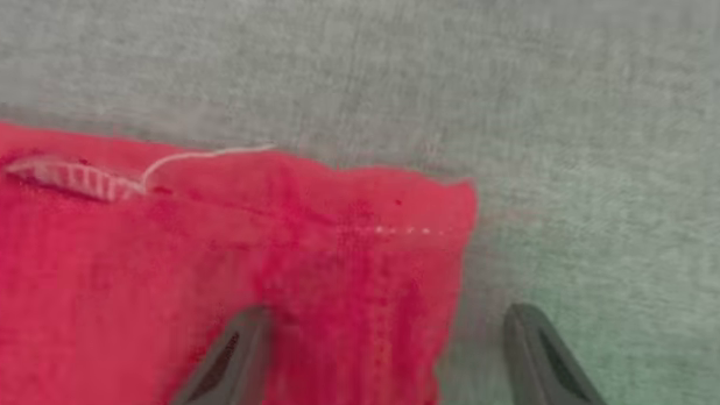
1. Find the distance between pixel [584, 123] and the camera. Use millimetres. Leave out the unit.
118
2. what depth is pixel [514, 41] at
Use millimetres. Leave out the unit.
122
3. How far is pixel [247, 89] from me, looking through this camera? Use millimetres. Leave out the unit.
122
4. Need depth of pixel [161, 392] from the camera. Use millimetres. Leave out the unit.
100
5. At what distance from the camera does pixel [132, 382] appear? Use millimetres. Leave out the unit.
100
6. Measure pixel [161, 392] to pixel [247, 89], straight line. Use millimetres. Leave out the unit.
62
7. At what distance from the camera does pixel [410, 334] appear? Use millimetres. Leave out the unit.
100
